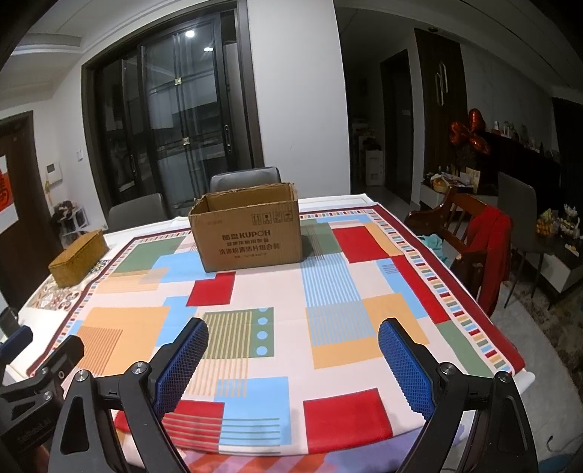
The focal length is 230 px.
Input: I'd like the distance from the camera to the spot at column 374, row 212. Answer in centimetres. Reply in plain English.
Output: The range from the camera to the spot at column 374, row 212 is 75.1 cm.
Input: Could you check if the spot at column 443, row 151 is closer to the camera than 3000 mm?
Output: Yes.
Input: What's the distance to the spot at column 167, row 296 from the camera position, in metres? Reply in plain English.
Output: The camera sees the spot at column 167, row 296 at a depth of 0.448 m.
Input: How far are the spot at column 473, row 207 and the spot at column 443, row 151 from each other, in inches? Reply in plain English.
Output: The straight-line distance between the spot at column 473, row 207 and the spot at column 443, row 151 is 79.7 in.
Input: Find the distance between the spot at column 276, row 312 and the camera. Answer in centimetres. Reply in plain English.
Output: The spot at column 276, row 312 is at a depth of 38.8 cm.
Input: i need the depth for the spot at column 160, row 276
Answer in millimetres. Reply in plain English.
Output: The distance between the lens and the spot at column 160, row 276 is 520 mm.
